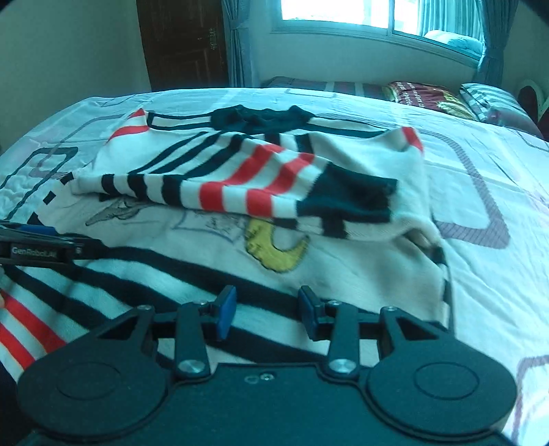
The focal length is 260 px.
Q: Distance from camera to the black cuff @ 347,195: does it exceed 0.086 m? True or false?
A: True.
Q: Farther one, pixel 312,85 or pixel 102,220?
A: Pixel 312,85.
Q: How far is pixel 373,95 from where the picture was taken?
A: 1.366 m.
